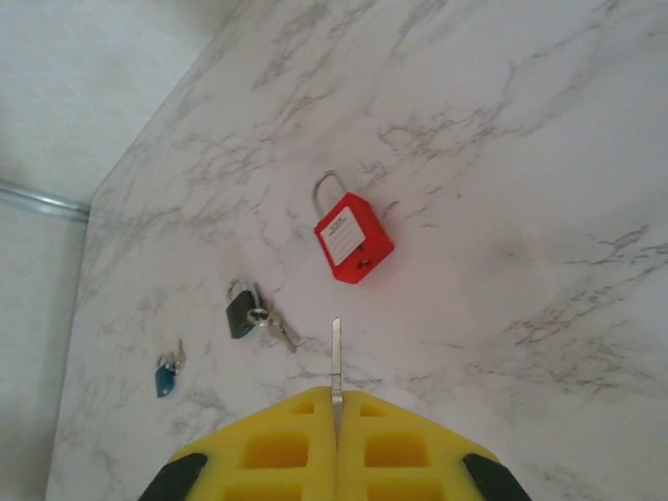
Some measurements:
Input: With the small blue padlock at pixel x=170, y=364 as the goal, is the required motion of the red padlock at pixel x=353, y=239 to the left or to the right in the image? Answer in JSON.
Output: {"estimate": "left"}
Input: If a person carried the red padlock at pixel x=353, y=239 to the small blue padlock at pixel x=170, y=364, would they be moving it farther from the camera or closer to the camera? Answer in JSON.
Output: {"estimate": "farther"}
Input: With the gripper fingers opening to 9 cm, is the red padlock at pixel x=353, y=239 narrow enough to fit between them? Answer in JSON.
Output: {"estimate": true}
